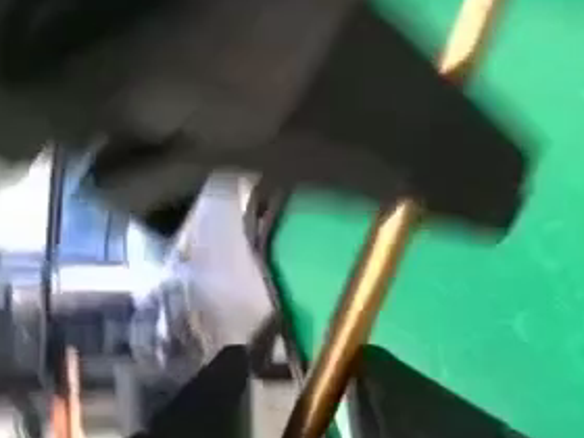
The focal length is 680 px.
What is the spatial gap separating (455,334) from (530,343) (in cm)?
7.6

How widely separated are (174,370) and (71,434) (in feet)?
2.34

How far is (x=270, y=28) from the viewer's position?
0.350 feet

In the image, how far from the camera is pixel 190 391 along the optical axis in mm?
86

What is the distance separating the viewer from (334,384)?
10.6cm

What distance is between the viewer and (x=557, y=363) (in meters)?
0.40

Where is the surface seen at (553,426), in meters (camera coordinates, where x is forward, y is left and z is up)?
(0.402, -0.152, -0.122)

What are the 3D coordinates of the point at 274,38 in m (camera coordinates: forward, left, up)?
(0.107, 0.003, 0.028)

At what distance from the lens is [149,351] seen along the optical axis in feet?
15.85

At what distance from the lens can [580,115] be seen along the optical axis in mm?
412

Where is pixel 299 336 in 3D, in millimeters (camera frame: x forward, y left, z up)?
(756, -7, -133)

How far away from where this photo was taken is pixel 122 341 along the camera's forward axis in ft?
15.76

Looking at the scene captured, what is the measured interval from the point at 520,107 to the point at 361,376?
15.75 inches

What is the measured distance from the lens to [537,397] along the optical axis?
1.368 ft

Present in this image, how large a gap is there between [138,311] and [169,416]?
16.700ft

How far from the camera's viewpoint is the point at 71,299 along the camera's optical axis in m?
4.84
